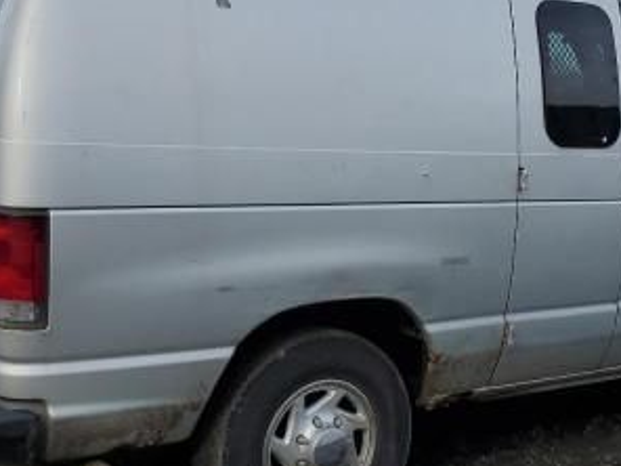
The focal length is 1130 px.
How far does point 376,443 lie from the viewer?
415 cm

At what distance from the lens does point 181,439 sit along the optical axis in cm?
381

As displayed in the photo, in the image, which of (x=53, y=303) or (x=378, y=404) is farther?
(x=378, y=404)

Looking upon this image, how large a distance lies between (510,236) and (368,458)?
1.01 m

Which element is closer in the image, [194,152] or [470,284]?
[194,152]

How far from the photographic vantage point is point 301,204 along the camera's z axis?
150 inches

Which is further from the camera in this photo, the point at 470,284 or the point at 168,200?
the point at 470,284

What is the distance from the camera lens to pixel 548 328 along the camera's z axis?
4538 millimetres

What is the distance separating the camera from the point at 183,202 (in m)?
3.59

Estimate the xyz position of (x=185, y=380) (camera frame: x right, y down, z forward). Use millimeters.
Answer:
(-400, 480, 3714)

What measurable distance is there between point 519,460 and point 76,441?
2.25 m

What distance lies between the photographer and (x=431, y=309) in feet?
13.8

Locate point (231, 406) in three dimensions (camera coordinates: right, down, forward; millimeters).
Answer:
(-261, 582, 3828)

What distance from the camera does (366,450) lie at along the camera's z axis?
416 centimetres

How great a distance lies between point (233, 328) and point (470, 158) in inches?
43.9

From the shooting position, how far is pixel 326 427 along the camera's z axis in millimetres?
4012

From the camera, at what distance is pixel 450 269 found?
419 centimetres

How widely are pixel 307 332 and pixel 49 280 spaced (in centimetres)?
95

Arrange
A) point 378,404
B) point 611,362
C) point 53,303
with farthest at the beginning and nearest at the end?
point 611,362
point 378,404
point 53,303

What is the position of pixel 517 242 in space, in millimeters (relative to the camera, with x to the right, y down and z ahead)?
(802, 36, 4334)

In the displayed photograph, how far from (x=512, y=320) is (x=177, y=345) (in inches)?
56.6

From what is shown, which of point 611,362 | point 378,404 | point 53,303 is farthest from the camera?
point 611,362

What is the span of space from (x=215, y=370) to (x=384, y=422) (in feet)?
2.45
